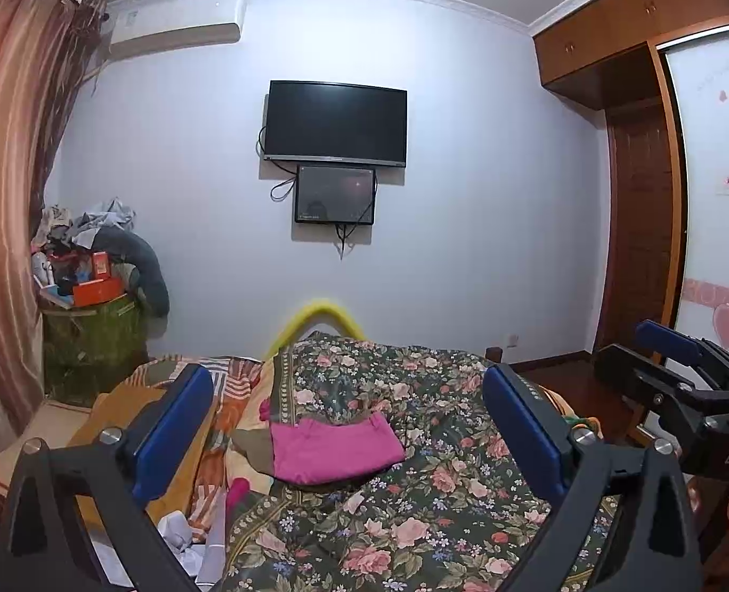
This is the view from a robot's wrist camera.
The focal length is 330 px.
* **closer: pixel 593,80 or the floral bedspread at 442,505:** The floral bedspread at 442,505.
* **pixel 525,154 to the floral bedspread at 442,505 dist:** 207.4 cm.
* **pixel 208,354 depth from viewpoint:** 168.3 cm.
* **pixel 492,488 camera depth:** 48.2 cm.
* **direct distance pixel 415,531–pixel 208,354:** 162.4 cm.
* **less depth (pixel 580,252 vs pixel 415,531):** Pixel 415,531.
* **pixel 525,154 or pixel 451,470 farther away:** Pixel 525,154.
